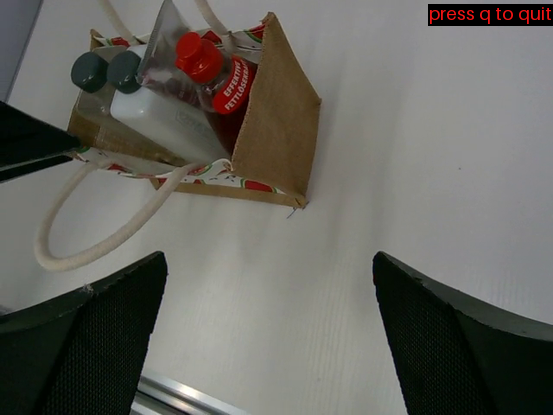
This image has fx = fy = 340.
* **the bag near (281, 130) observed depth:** 32 cm
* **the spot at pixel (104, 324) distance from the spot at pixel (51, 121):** 63 cm
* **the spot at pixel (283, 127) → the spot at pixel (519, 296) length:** 27 cm
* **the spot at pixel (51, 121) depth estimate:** 59 cm
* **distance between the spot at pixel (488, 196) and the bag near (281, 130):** 21 cm
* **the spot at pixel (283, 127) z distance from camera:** 33 cm
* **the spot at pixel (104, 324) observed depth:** 9 cm
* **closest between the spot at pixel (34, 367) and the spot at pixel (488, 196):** The spot at pixel (34, 367)
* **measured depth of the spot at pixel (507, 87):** 35 cm
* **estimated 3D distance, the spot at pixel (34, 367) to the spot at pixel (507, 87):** 43 cm
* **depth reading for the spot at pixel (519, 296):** 31 cm
